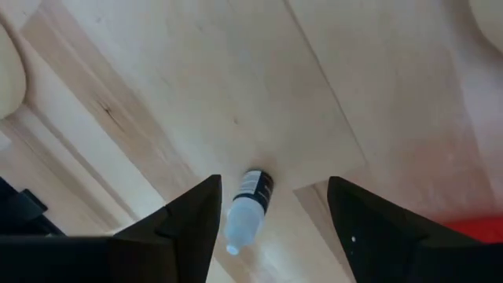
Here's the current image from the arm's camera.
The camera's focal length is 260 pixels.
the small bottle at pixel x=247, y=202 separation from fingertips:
2 centimetres
